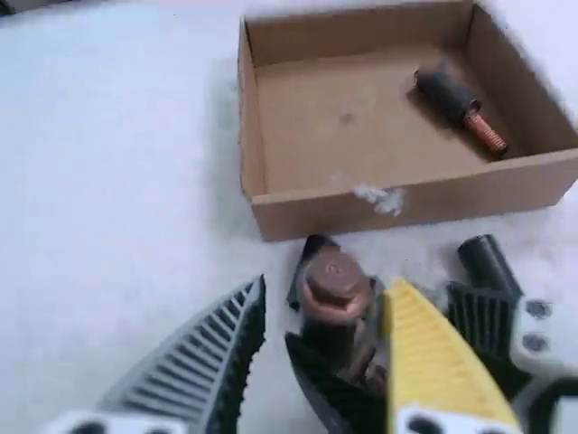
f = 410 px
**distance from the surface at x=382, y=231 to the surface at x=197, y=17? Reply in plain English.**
The distance of the surface at x=382, y=231 from the surface at x=197, y=17 is about 0.263 m.

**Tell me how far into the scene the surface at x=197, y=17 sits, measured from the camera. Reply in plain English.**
In this image, the depth of the surface at x=197, y=17 is roughly 0.359 m.

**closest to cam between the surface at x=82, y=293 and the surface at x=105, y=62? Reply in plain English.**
In the comparison between the surface at x=82, y=293 and the surface at x=105, y=62, the closer to the camera is the surface at x=82, y=293.

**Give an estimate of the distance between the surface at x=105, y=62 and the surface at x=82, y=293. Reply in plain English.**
The estimated distance from the surface at x=82, y=293 to the surface at x=105, y=62 is 0.210 m.

